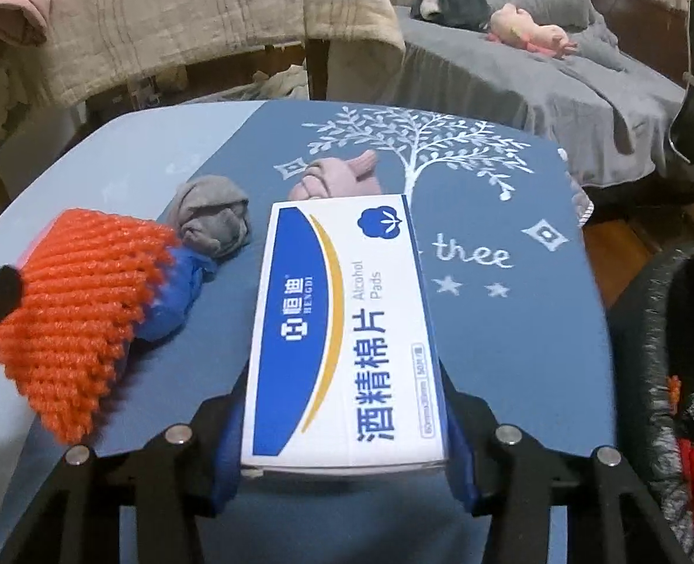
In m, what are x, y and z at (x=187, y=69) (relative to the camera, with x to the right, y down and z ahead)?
(-1.113, -1.481, 1.999)

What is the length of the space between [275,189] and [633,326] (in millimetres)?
249

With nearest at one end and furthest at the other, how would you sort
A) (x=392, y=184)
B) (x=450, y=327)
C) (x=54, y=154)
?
(x=450, y=327) → (x=392, y=184) → (x=54, y=154)

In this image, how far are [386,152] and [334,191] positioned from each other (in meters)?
0.119

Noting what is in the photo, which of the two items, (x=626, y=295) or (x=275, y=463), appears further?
(x=626, y=295)

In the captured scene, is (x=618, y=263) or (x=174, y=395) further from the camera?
(x=618, y=263)

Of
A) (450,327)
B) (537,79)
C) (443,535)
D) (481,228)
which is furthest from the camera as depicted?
(537,79)

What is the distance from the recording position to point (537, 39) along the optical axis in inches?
31.95

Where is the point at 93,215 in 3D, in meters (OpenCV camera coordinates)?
(-0.128, -0.033, 0.146)

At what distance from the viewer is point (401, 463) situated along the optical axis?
8.1cm

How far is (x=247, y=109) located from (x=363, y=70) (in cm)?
33.0

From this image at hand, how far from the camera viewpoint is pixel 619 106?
0.673 meters

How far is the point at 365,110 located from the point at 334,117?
3.5 cm

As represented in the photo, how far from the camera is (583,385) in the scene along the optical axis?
14.2 cm

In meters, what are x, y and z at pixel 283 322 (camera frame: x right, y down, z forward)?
(-0.019, 0.012, 0.108)

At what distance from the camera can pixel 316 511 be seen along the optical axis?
11.4cm

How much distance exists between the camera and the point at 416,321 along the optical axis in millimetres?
105

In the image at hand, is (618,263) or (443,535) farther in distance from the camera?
(618,263)

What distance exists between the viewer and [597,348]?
0.154 metres

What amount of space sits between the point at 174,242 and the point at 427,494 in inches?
5.78

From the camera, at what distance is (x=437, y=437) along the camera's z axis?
8.4cm

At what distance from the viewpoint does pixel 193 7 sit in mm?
437

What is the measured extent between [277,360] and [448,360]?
8.8 cm
